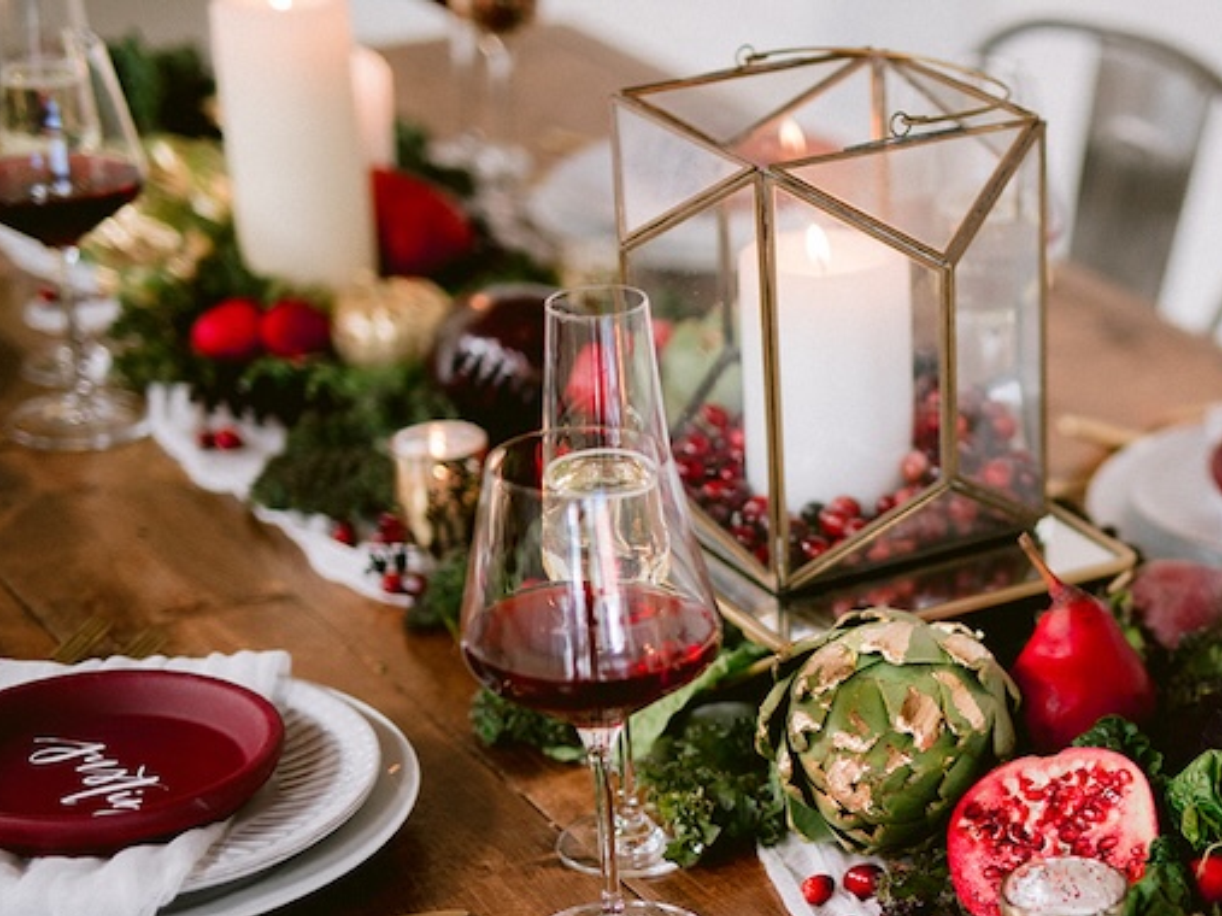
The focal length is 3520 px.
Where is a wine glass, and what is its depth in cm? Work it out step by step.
Position in the image: (639, 420)
Edge pixels: (601, 285), (630, 873)
Size in pixels = √((630 − 601)² + (873 − 285)²) = 589 px
True size ≈ 24.6 cm
Distance from the camera = focal length × true size ÷ size in pixels = 3520 × 24.6 ÷ 589 = 147.0 cm
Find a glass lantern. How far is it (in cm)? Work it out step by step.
Position in the image: (842, 307)
Edge pixels: (794, 51), (890, 572)
Size in pixels = √((890 − 794)² + (572 − 51)²) = 530 px
True size ≈ 23.7 cm
Distance from the camera = focal length × true size ÷ size in pixels = 3520 × 23.7 ÷ 530 = 157.4 cm
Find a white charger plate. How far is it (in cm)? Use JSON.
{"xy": [1199, 529], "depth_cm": 175.0}
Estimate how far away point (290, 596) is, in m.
1.717
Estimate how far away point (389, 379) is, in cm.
186.1
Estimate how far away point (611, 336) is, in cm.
147.4
